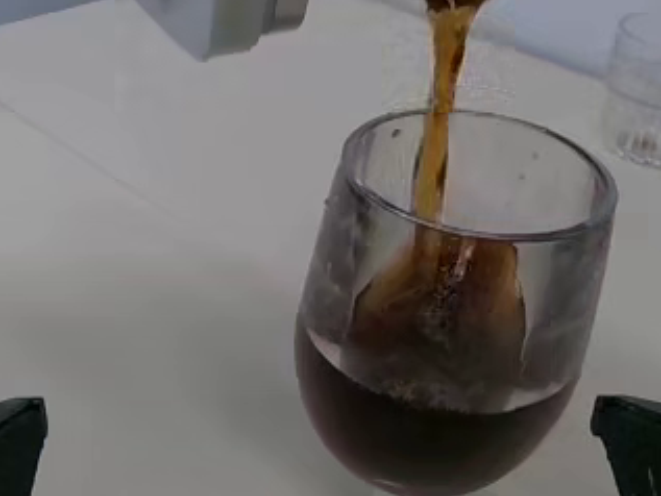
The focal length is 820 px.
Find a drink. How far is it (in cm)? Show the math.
Pixel: (418, 449)
Edge pixels: (302, 399), (535, 448)
Span in the image = sqrt((535 - 302)^2 + (448 - 399)^2) = 238 px
Actual span: about 5.8 cm
Depth = focal length * actual span / span in the image = 820 * 5.8 / 238 = 20.0 cm
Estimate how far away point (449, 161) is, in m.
0.198
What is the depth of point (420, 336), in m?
0.178
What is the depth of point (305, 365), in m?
0.208
